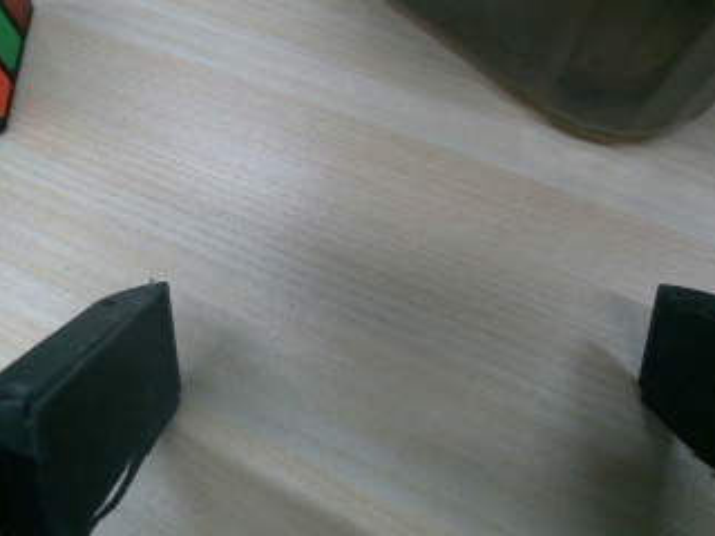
The photo places the point at [412, 70] at a depth of 5 in.
Between the point at [146, 300] and the point at [414, 61], the object deeper in the scene is the point at [414, 61].
For the point at [490, 472] versus the point at [644, 139], closer to the camera is the point at [490, 472].
The direct distance between the point at [477, 211] and the point at [146, 300] works out to 3 in.
The vector from the point at [490, 472] to the point at [412, 70] has a length of 4 in.
The point at [508, 360] is at a depth of 4 in.
